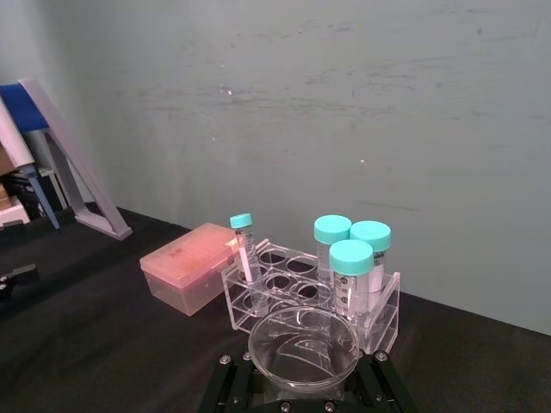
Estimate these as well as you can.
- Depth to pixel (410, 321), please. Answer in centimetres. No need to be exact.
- 34 cm
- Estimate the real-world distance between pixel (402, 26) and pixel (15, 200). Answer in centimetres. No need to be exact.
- 187 cm
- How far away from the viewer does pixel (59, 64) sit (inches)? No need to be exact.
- 45 in
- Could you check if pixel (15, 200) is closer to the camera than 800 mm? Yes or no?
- no
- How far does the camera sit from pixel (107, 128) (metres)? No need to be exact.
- 1.14 m
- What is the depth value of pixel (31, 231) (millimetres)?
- 646 mm
